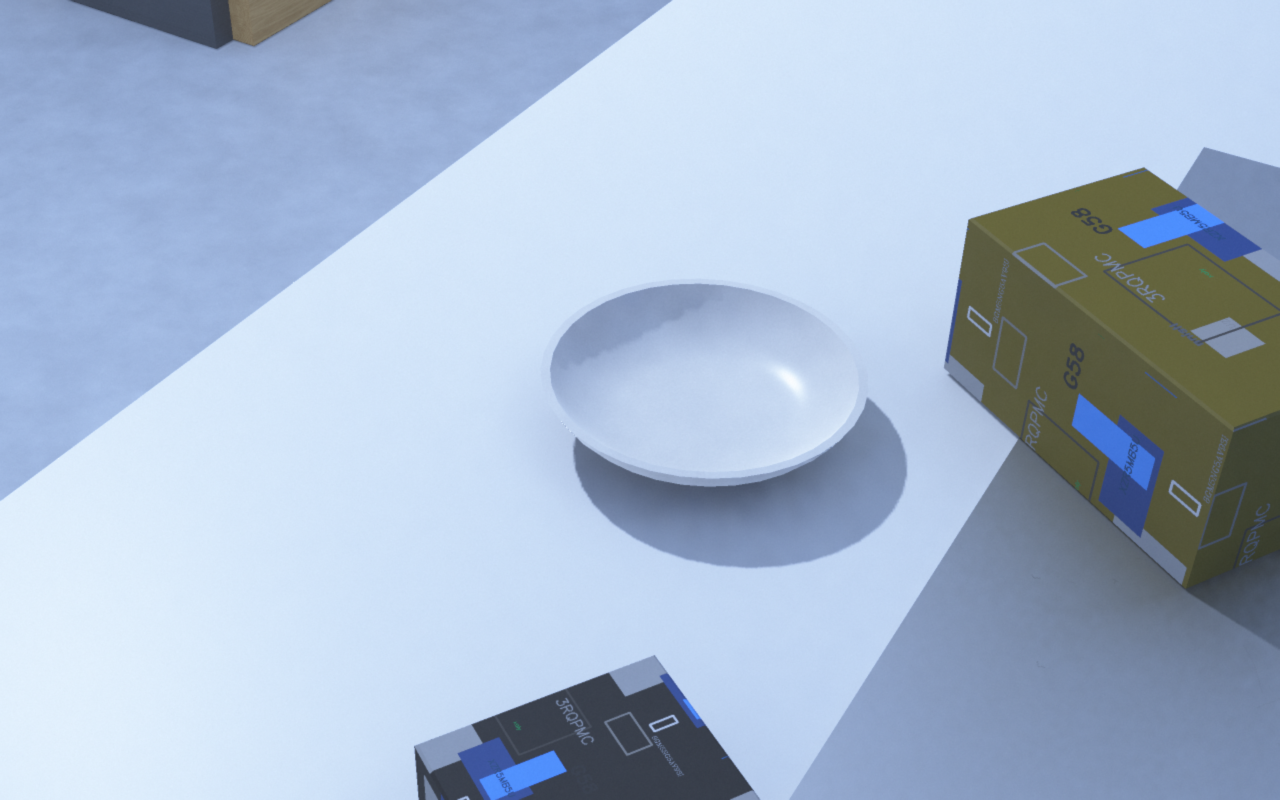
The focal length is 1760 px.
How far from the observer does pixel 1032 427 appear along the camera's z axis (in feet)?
1.855

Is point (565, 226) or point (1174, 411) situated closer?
point (1174, 411)

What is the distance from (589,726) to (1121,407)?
0.195 meters

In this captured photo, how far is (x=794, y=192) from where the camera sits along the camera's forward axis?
27.24 inches

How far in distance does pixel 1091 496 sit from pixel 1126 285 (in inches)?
2.61

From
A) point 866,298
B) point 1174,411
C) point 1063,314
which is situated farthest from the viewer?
point 866,298

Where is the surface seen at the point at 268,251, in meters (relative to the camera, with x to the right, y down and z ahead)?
(-0.404, -0.162, 1.919)

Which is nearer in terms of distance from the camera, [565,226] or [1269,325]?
[1269,325]

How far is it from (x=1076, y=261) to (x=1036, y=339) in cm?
2.7

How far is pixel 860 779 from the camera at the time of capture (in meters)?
0.461

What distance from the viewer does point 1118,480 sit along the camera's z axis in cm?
53.4

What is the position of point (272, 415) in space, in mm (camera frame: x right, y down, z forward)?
(-120, 5, 575)

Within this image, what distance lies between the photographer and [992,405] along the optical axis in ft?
1.909

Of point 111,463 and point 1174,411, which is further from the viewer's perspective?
point 111,463

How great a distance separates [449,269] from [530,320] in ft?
0.143

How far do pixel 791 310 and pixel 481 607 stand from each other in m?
0.158

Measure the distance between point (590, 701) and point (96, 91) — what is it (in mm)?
1923

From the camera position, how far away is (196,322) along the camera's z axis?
1813 mm

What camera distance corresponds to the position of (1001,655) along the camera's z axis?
49.8cm

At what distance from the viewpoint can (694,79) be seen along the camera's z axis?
76.3 centimetres

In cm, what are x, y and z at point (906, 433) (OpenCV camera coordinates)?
(8.7, 1.1, 57.6)

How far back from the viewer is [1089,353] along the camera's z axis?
52.9 centimetres

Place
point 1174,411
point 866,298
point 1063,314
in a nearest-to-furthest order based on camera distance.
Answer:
1. point 1174,411
2. point 1063,314
3. point 866,298
